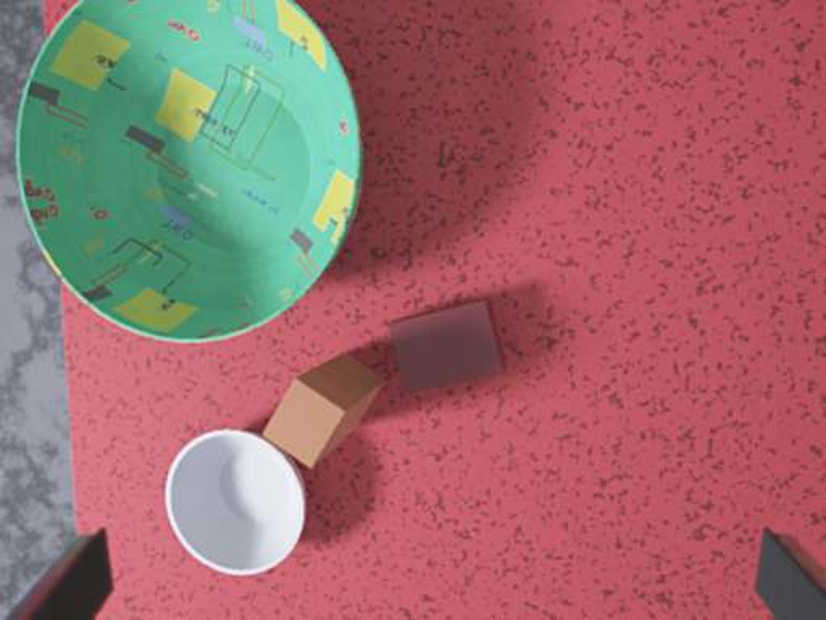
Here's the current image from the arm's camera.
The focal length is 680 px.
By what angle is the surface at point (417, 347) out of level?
Approximately 0°

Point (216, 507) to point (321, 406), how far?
Approximately 0.185 m

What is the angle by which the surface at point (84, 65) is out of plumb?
Approximately 28°

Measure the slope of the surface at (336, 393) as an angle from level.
Approximately 89°

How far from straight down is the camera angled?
Approximately 13°

